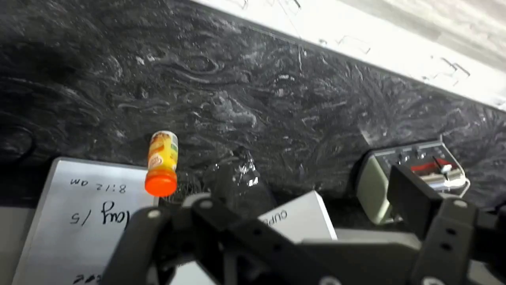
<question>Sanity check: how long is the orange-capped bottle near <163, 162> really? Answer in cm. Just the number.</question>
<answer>17.6</answer>
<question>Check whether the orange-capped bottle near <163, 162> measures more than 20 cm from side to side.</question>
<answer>Nope.</answer>
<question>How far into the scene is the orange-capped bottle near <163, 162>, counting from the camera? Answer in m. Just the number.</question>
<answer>0.715</answer>
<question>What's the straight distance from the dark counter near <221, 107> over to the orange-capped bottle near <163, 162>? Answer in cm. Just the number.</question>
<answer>20.2</answer>
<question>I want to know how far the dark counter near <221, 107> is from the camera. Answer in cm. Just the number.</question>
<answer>75.0</answer>
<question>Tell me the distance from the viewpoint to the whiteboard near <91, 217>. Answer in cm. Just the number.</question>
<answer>74.6</answer>
